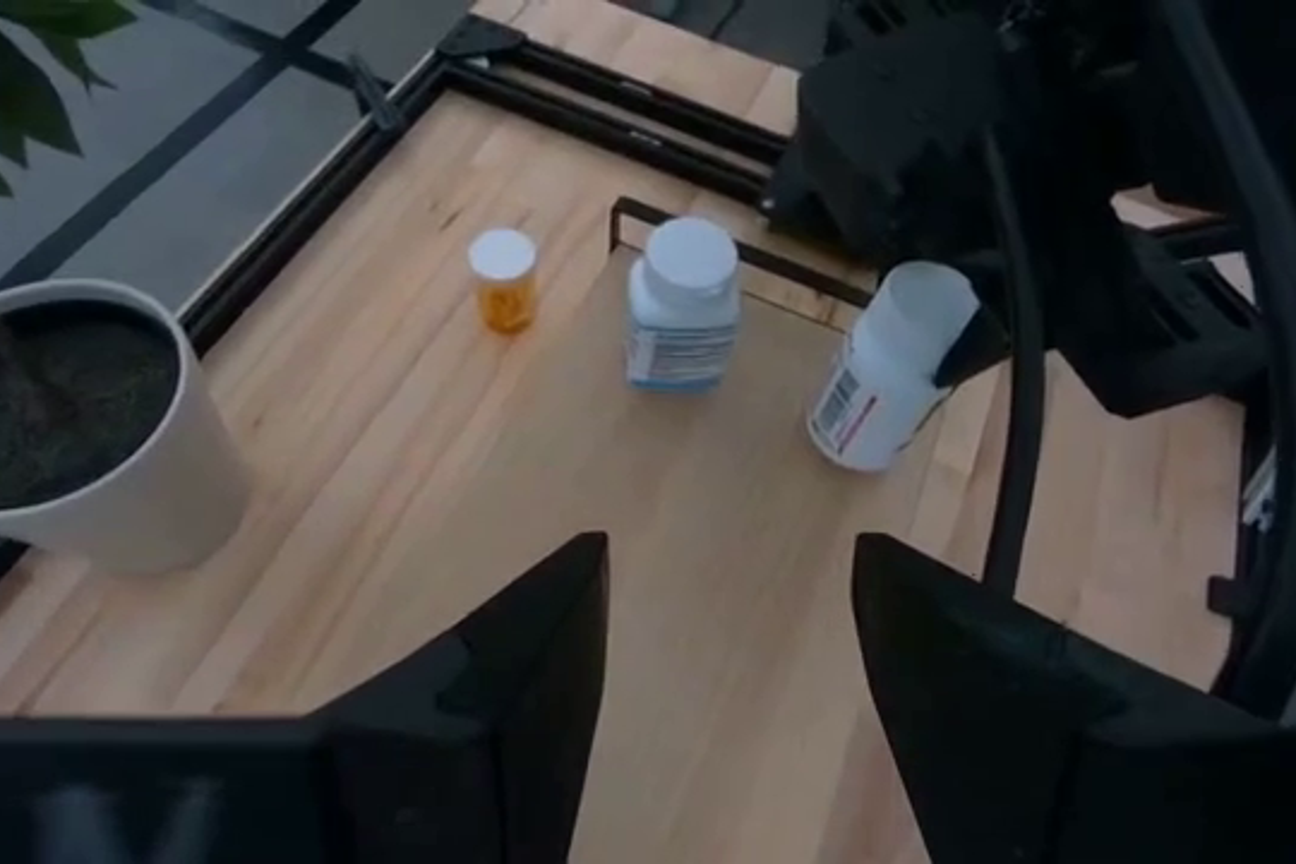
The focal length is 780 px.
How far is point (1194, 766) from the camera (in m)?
0.049
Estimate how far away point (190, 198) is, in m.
1.749
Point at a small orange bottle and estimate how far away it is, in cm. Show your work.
Pixel: (502, 253)
Endpoints: (502, 229), (502, 332)
Size in the image = 332 - 229 = 103 px
True size ≈ 7.4 cm
Distance from the camera = focal length × true size / size in the image = 780 × 7.4 / 103 = 56.0 cm
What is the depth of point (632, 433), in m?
0.377
